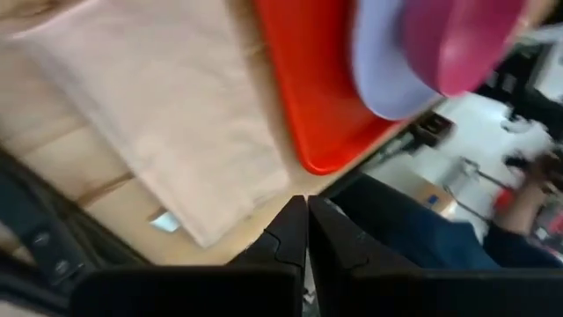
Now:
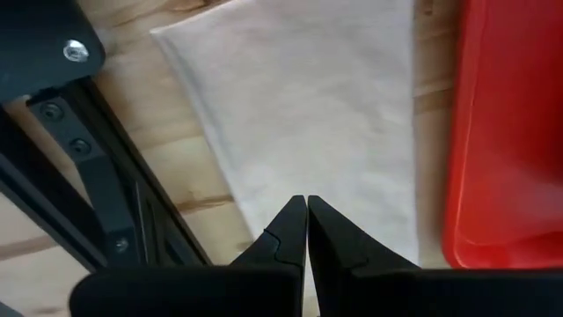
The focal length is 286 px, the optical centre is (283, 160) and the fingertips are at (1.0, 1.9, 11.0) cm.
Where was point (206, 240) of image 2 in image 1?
[117, 224]
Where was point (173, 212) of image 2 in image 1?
[78, 207]
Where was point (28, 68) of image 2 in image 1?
out of view
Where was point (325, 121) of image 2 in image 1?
[188, 88]
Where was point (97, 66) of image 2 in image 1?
out of view
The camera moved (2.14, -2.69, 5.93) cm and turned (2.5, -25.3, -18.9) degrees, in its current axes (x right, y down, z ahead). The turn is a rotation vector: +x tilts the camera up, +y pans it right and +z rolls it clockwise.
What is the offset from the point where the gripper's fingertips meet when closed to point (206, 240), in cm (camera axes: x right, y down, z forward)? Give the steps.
Same point in image 1: (117, 224)
Lens distortion: small
Without the rotation = (117, 224) rotated by (-2.5, 25.3, 18.9) degrees = (245, 196)
Shift in y = 196 - 240 = -44 px
Pixels from centre = 196 - 160 = 36 px
Depth = (focal length · move down - pixels from centre · move ahead) / shift = (286 · (-2.69) - 36 · 5.93) / (-44) = (-769.34 - 213.48) / (-44) = -982.82 / (-44) = 22.3 cm
Right of the camera = (x - centre x) · depth / focal length = (206 - 283) · 22.3 / 286 = -6.0 cm
Down from the camera = (y - centre y) · depth / focal length = (240 - 160) · 22.3 / 286 = 6.2 cm
From the fingertips = (right, down, depth) - fingertips = (-6.0, 6.2, 22.3) - (1.0, 1.9, 11.0) = (-7.0, 4.3, 11.3) cm
Would closing now pinch that exact spot? no
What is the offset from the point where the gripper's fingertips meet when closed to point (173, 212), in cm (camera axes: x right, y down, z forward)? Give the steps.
Same point in image 1: (78, 207)
Lens distortion: small
Without the rotation = (78, 207) rotated by (-2.5, 25.3, 18.9) degrees = (224, 172)
Shift in x = 224 - 173 = 51 px
Pixels from centre = 224 - 283 = -59 px
Depth = (focal length · move right - pixels from centre · move ahead) / shift = (286 · 2.14 - (-59) · 5.93) / 51 = (612.04 - (-349.87)) / 51 = 961.91 / 51 = 18.9 cm
Right of the camera = (x - centre x) · depth / focal length = (173 - 283) · 18.9 / 286 = -7.3 cm
Down from the camera = (y - centre y) · depth / focal length = (212 - 160) · 18.9 / 286 = 3.4 cm
From the fingertips = (right, down, depth) - fingertips = (-7.3, 3.4, 18.9) - (1.0, 1.9, 11.0) = (-8.3, 1.5, 7.9) cm
Would closing now pinch that exact spot? no
